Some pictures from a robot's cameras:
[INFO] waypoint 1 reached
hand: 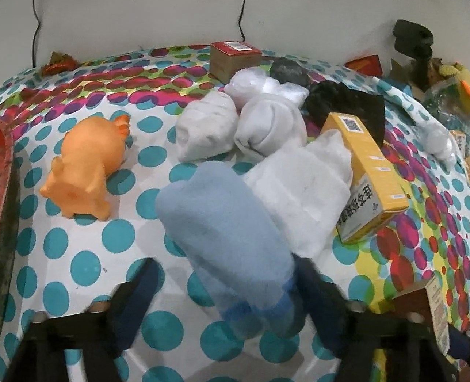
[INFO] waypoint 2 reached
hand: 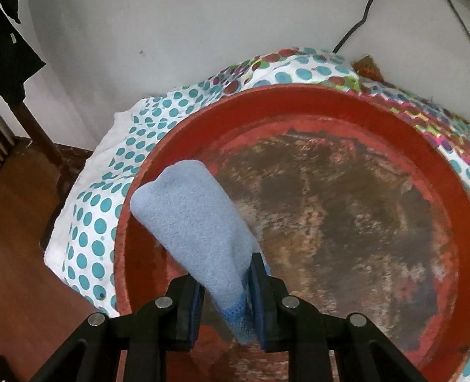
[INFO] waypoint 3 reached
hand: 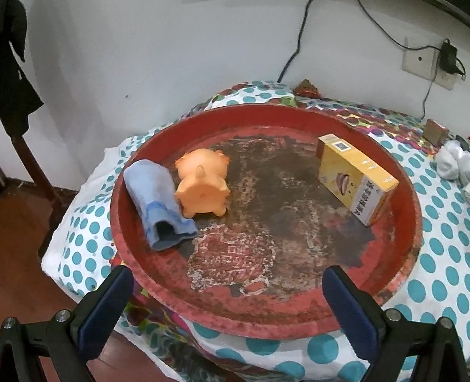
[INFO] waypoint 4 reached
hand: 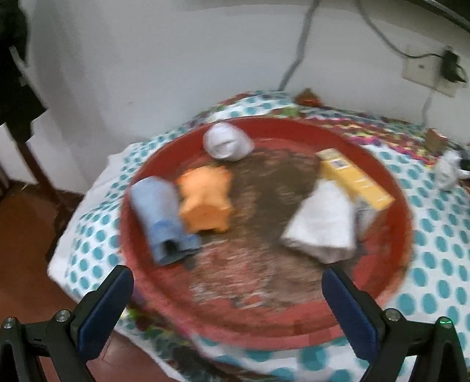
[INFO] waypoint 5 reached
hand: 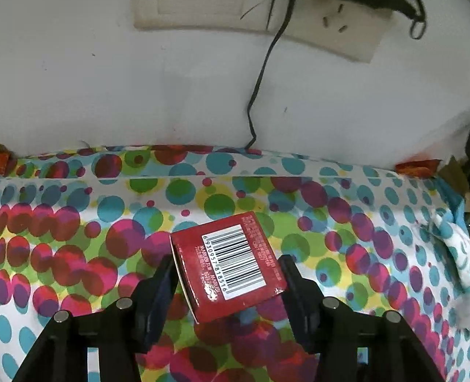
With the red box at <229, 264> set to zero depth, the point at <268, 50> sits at 3.4 cm.
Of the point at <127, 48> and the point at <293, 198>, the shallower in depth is the point at <127, 48>.
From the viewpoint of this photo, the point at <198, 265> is 9.5 cm away.
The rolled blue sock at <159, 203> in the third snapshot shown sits 17.8 cm from the camera.
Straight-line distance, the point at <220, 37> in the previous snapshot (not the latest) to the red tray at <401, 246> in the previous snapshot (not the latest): 52.1 cm.
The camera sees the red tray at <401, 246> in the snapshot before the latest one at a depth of 17.5 cm.
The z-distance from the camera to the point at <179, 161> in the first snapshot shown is 17.4 cm.
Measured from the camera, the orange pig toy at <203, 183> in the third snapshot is 19.6 cm away.
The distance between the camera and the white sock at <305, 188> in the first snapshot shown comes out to 11.7 cm.
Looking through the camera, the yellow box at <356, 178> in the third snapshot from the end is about 19.8 cm away.
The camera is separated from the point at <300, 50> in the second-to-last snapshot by 41.3 cm.
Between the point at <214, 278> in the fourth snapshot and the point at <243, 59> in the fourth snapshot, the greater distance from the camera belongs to the point at <243, 59> in the fourth snapshot.
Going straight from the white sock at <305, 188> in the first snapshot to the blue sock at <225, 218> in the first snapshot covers 5.0 cm.
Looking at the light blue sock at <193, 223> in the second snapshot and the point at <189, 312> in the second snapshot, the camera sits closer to the point at <189, 312> in the second snapshot.
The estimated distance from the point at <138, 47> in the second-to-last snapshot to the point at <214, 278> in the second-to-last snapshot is 59.9 cm.
